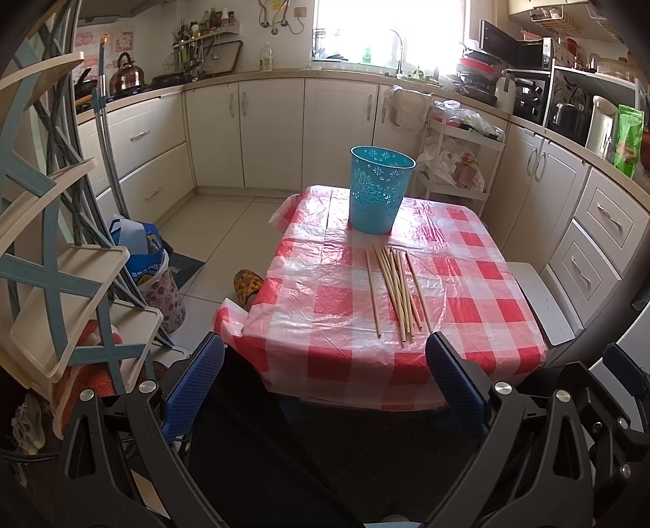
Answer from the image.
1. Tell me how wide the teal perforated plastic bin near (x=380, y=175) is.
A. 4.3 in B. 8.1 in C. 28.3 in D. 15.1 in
A
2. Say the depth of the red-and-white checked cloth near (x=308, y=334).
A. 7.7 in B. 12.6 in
B
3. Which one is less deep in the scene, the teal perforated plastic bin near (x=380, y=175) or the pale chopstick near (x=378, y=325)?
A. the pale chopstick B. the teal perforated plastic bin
A
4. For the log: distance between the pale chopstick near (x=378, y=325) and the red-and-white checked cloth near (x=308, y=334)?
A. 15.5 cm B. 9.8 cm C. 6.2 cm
B
